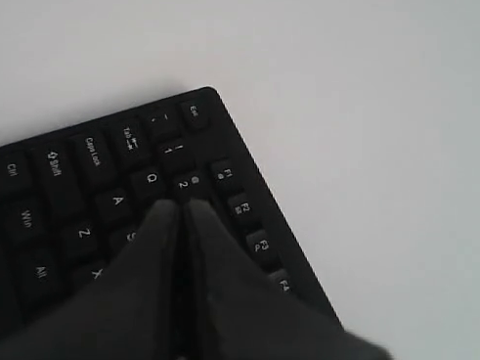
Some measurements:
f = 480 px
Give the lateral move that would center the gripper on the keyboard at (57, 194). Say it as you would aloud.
left: five centimetres
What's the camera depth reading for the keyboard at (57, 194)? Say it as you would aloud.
twenty-two centimetres
